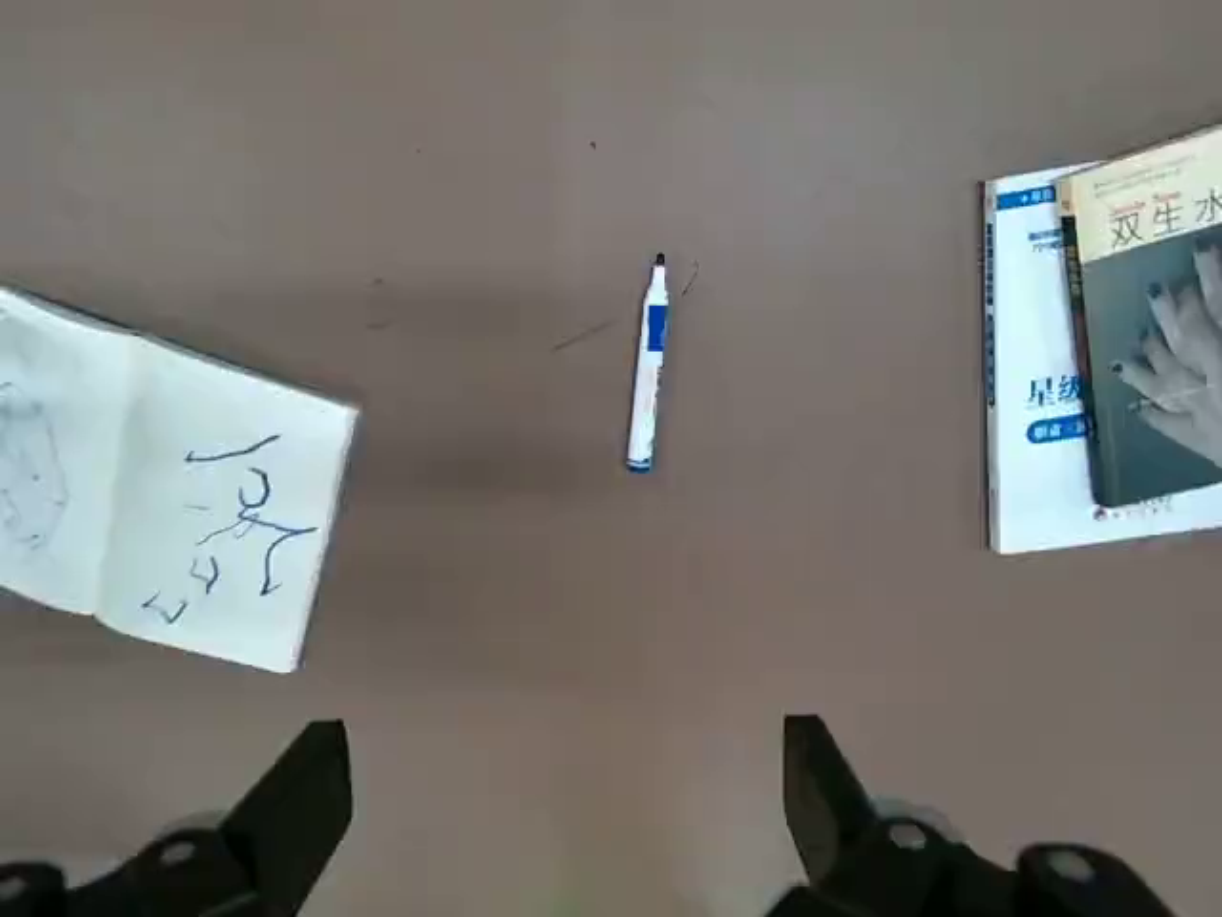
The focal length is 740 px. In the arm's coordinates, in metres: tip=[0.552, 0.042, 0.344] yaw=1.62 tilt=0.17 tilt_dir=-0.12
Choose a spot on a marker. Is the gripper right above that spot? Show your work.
Marker: pixel (646, 373)
Where the gripper would land: (616, 398)
Offset right in the picture ≈ 0.019 m
Offset up in the picture ≈ 0.018 m
Picture right, in the arm's axes = (cos(yaw), sin(yaw)) = (cos(1.62), sin(1.62)) = (-0.049, 0.999)
Picture up, in the arm's axes = (-sin(yaw), cos(yaw)) = (-0.999, -0.049)
Move = offset right · picture right + offset up · picture up = 0.019 · (-0.049, 0.999) + 0.018 · (-0.999, -0.049) = (-0.019, 0.018) m
Goal = tip + move = (0.552, 0.042) + (-0.019, 0.018) = (0.533, 0.060) m
Distance to move = √((-0.019)² + 0.018²) = 0.026 m
Lined up (within 0.02 m)? 0.026 ≥ 0.02, so no
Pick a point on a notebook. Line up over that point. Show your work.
Notebook: pixel (172, 507)
Where the gripper would land: (616, 398)
Offset right in the picture ≈ -0.301 m
Offset up in the picture ≈ -0.072 m
Picture right, in the arm's axes = (cos(yaw), sin(yaw)) = (cos(1.62), sin(1.62)) = (-0.049, 0.999)
Picture up, in the arm's axes = (-sin(yaw), cos(yaw)) = (-0.999, -0.049)
Move = offset right · picture right + offset up · picture up = -0.301 · (-0.049, 0.999) + (-0.072) · (-0.999, -0.049) = (0.087, -0.297) m
Goal = tip + move = (0.552, 0.042) + (0.087, -0.297) = (0.639, -0.255) m
Distance to move = √(0.087² + (-0.297)²) = 0.309 m
Lined up to begin with (within 0.02 m)? 0.309 ≥ 0.02, so no
